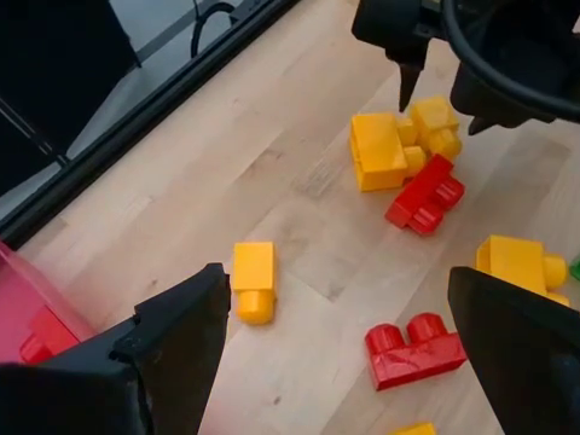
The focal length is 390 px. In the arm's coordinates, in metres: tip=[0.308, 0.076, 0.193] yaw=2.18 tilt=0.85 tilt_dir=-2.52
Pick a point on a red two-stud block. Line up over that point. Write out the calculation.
Red two-stud block: pixel (413, 352)
Where the gripper would land: (320, 380)
Error right in the picture ≈ 0.062 m
Error up in the picture ≈ 0.014 m
Picture right, in the arm's axes = (cos(yaw), sin(yaw)) = (cos(2.18), sin(2.18)) = (-0.572, 0.820)
Picture up, in the arm's axes = (-sin(yaw), cos(yaw)) = (-0.820, -0.572)
Move = error right × picture right + error up × picture up = 0.062 × (-0.572, 0.820) + 0.014 × (-0.820, -0.572) = (-0.047, 0.043) m
Goal = tip + move = (0.308, 0.076) + (-0.047, 0.043) = (0.261, 0.119) m
Distance to move = √((-0.047)² + 0.043²) = 0.064 m
Already lined up (within 0.02 m)? 0.064 ≥ 0.02, so no
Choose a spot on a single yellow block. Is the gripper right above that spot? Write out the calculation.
Single yellow block: pixel (253, 278)
Where the gripper would land: (320, 380)
Error right in the picture ≈ -0.050 m
Error up in the picture ≈ 0.068 m
Picture right, in the arm's axes = (cos(yaw), sin(yaw)) = (cos(2.18), sin(2.18)) = (-0.572, 0.820)
Picture up, in the arm's axes = (-sin(yaw), cos(yaw)) = (-0.820, -0.572)
Move = error right × picture right + error up × picture up = -0.050 × (-0.572, 0.820) + 0.068 × (-0.820, -0.572) = (-0.027, -0.080) m
Goal = tip + move = (0.308, 0.076) + (-0.027, -0.080) = (0.281, -0.004) m
Distance to move = √((-0.027)² + (-0.080)²) = 0.084 m
Lined up (within 0.02 m)? 0.084 ≥ 0.02, so no
